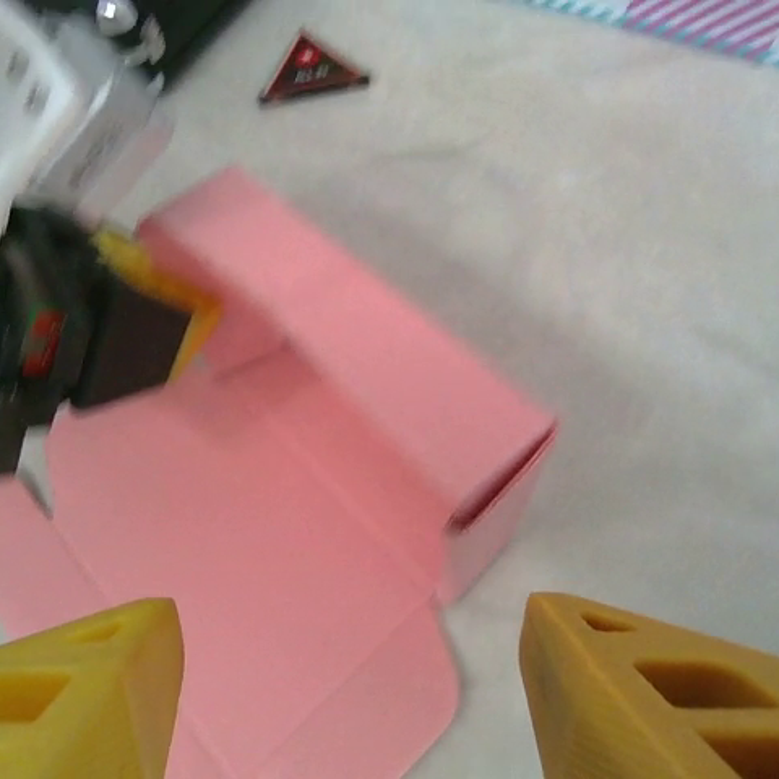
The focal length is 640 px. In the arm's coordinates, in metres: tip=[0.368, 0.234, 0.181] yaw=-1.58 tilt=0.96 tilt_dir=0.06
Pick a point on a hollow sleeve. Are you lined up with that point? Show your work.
Hollow sleeve: pixel (364, 349)
Spot straight below the gripper: (390, 696)
Offset right in the picture ~ 0.000 m
Offset up in the picture ~ 0.087 m
Picture right, in the arm's axes = (cos(yaw), sin(yaw)) = (cos(-1.58), sin(-1.58)) = (-0.009, -1.000)
Picture up, in the arm's axes = (-sin(yaw), cos(yaw)) = (1.000, -0.009)
Move = offset right * picture right + offset up * picture up = 0.000 * (-0.009, -1.000) + 0.087 * (1.000, -0.009) = (0.087, -0.001) m
Goal = tip + move = (0.368, 0.234) + (0.087, -0.001) = (0.455, 0.233) m
Length of the move = sqrt(0.087**2 + (-0.001)**2) = 0.087 m
Lined up (within 0.02 m)? 0.087 >= 0.02, so no
